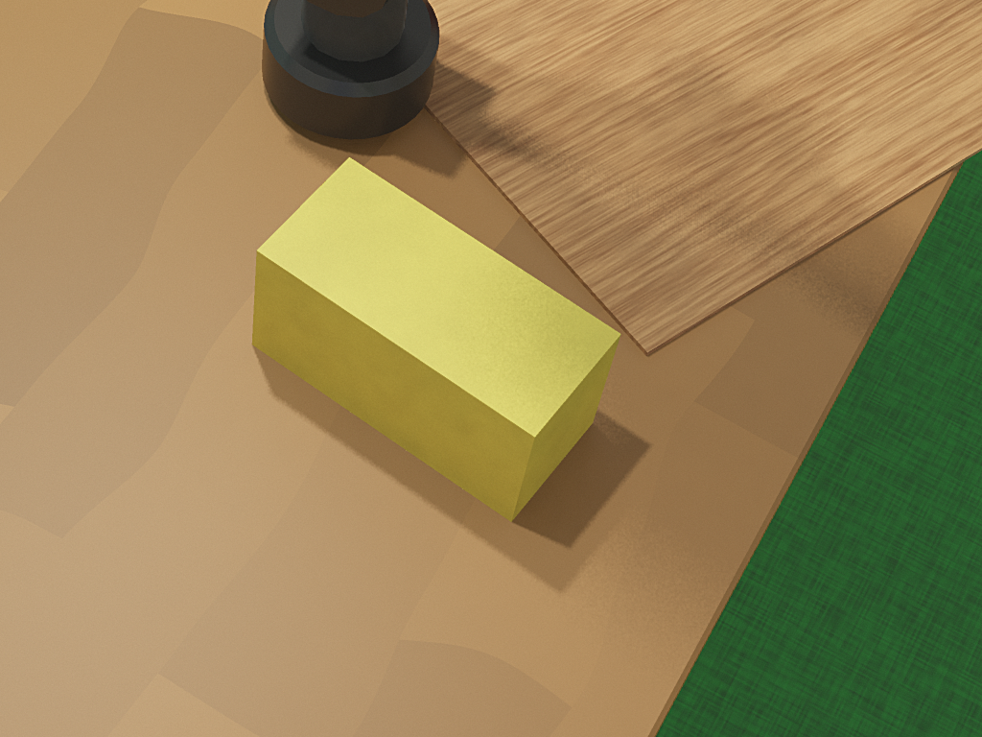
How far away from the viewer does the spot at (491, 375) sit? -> 74.7 cm
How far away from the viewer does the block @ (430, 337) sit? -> 75.2 cm
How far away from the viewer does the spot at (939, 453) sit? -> 158.3 cm
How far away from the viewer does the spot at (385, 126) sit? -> 86.5 cm
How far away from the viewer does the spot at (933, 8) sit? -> 95.1 cm
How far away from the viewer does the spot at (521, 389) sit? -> 74.5 cm
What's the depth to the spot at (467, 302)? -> 76.2 cm
